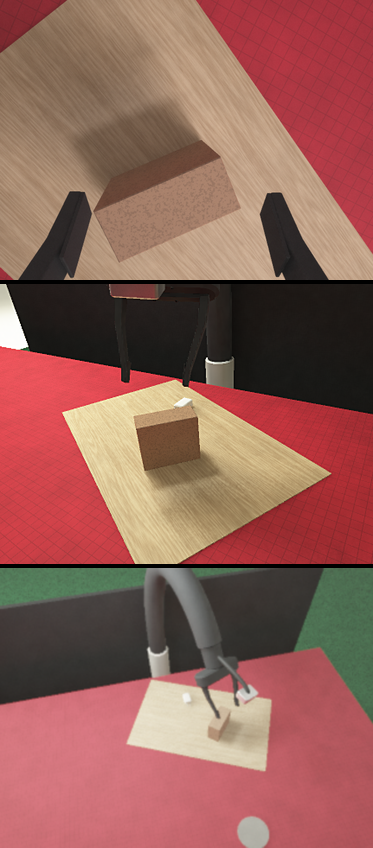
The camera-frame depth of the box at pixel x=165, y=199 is 0.202 meters.
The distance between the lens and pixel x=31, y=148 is 0.268 meters.
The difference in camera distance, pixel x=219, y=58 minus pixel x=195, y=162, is 0.063 meters.
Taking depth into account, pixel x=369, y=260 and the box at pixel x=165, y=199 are 0.288 meters apart.
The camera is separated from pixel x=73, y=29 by 0.256 meters.
